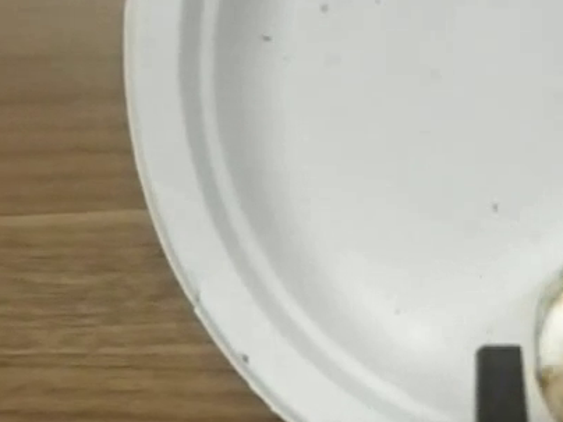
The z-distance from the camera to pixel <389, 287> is 26.5 centimeters.
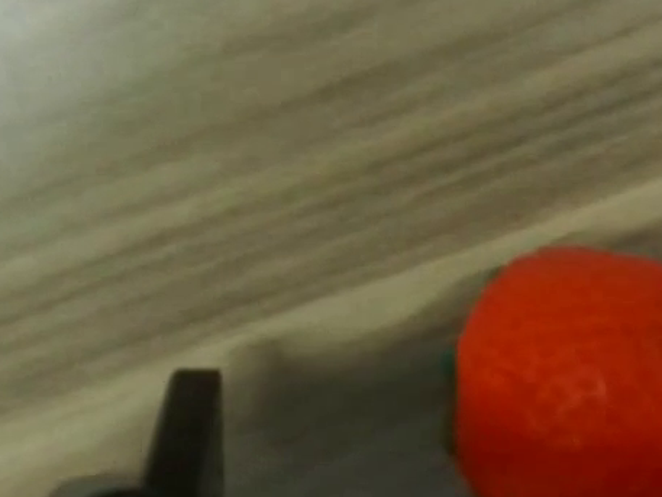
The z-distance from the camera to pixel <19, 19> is 16.2 centimeters.
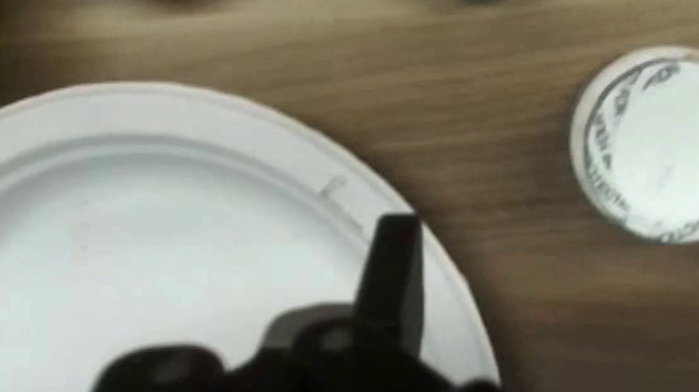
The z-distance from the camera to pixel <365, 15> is 28.7 centimeters.
